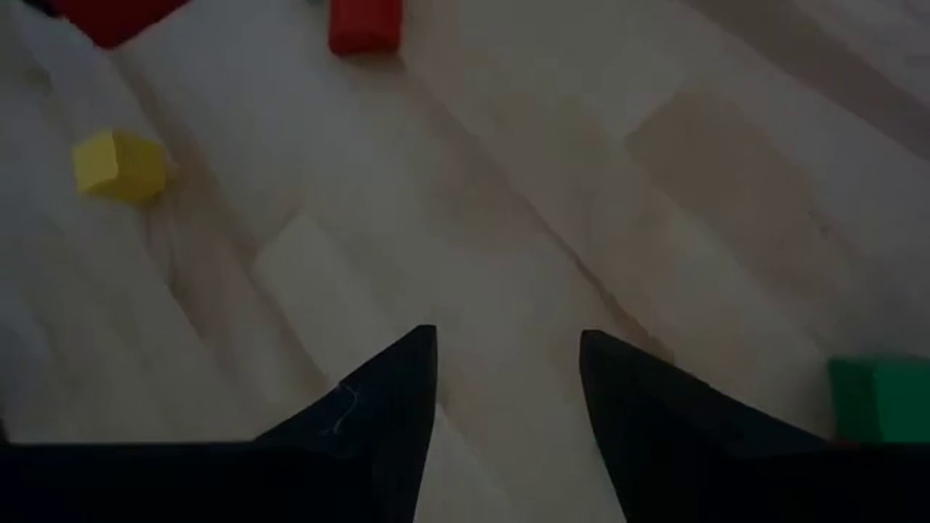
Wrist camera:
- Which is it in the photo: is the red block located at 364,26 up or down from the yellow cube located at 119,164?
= up
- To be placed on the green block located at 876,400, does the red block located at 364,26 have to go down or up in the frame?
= down
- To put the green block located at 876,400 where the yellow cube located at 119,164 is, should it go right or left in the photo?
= left
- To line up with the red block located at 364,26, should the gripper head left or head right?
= left
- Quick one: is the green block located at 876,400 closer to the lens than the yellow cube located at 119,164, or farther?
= closer
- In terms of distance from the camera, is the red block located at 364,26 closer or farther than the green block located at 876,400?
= farther
